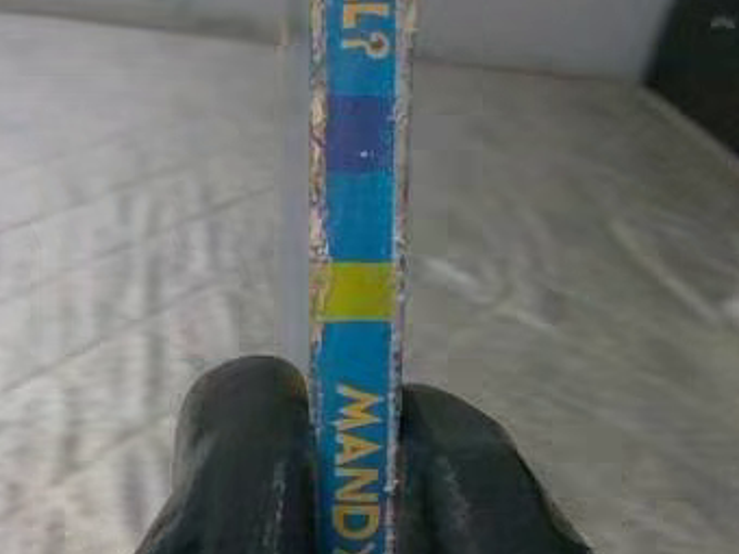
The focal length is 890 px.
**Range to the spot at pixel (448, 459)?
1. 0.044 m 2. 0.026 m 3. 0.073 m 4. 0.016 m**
3

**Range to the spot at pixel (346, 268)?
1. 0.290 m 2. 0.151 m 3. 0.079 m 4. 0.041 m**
3

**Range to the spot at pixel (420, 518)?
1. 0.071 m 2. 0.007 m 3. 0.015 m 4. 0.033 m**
1

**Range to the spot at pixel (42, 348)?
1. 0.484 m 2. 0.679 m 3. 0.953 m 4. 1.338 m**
2

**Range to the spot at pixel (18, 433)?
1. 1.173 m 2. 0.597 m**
2

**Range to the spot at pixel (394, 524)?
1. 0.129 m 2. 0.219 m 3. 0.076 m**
3

